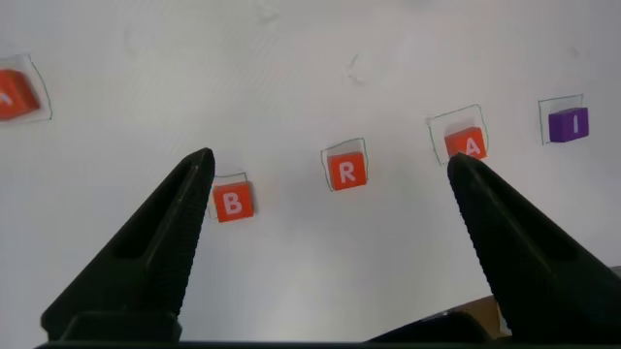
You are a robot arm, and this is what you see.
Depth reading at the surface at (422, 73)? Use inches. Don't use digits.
Eleven inches

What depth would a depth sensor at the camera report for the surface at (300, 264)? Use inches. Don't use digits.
Twelve inches

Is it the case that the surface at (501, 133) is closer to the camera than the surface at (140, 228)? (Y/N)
N

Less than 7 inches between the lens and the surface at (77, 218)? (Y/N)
N

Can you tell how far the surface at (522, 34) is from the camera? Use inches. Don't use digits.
Twelve inches

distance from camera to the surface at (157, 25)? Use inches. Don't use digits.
Ten inches

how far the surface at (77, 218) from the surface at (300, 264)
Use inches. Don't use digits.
Eight inches

